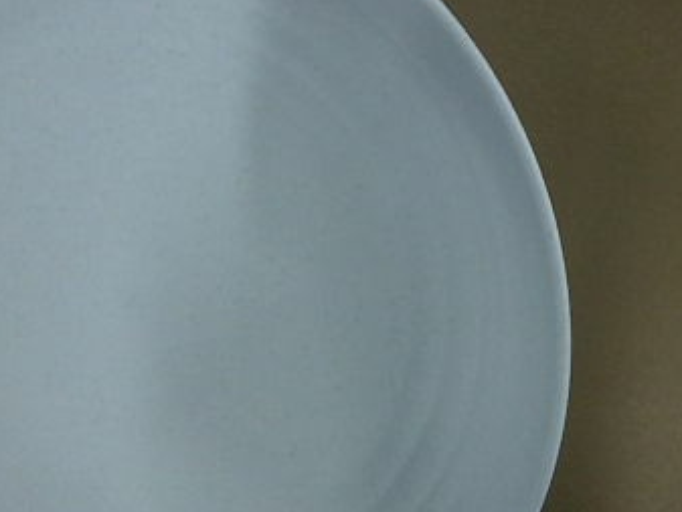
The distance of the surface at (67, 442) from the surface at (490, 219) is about thirteen centimetres.
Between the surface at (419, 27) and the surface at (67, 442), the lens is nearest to the surface at (419, 27).
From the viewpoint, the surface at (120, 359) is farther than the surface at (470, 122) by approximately five centimetres.
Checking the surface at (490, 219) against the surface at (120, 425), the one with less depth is the surface at (490, 219).
